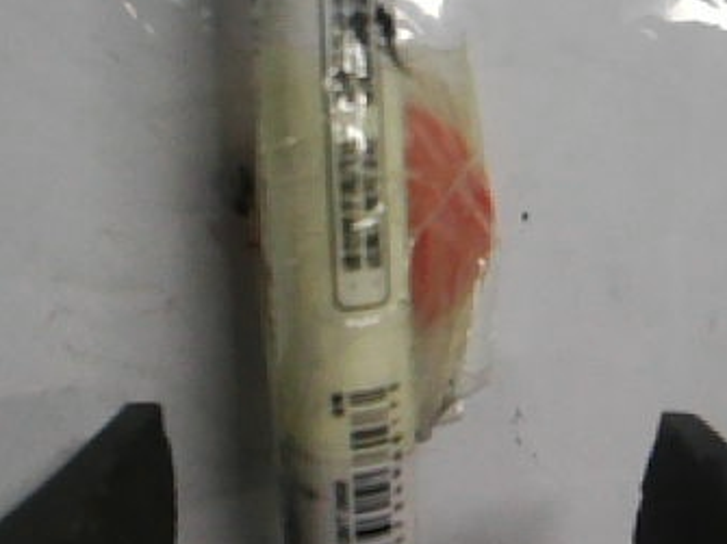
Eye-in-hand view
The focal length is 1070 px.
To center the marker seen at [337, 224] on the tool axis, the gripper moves 0.8 cm left and 2.7 cm up.
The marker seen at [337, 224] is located 2.9 cm from the end effector's fingertips.
